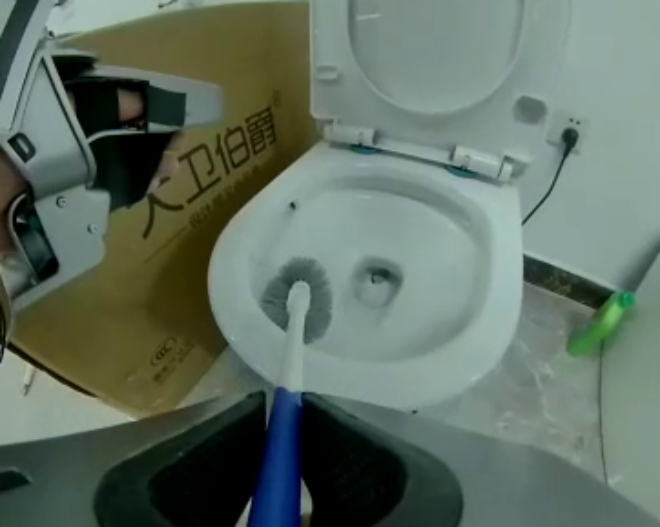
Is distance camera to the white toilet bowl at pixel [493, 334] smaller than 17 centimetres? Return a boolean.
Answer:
false
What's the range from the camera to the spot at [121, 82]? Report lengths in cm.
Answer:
Estimated at 9.1 centimetres.
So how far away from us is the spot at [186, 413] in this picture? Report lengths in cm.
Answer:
I'd say 7.6 centimetres.
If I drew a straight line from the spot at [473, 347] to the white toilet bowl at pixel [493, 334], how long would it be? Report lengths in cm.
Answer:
I get 2.5 centimetres.
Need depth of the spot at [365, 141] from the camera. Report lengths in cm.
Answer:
It's 42.1 centimetres away.
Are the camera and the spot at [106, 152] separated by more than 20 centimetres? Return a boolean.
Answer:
false
